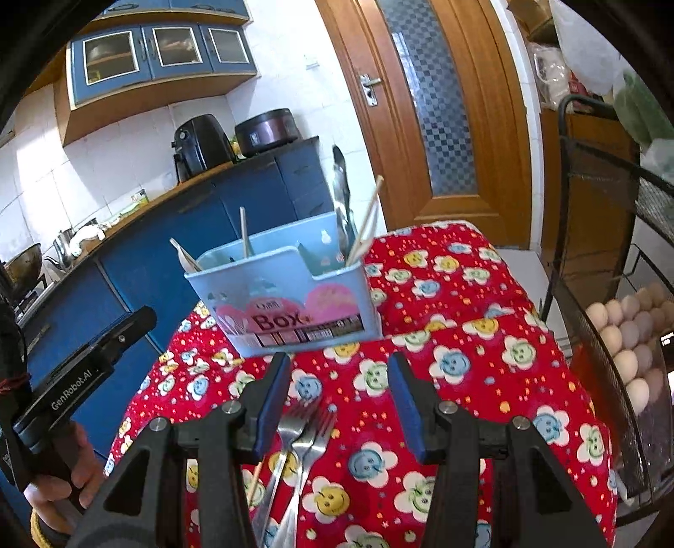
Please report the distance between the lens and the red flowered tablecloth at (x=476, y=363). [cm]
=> 21 cm.
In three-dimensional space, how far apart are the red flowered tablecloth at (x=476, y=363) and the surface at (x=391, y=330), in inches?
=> 4 in.
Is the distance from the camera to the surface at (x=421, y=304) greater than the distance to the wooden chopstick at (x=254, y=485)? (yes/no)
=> Yes.
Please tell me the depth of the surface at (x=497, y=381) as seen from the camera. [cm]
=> 19 cm.
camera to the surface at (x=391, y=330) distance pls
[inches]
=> 12 in.
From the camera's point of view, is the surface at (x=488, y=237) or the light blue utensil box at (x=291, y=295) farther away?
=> The surface at (x=488, y=237).
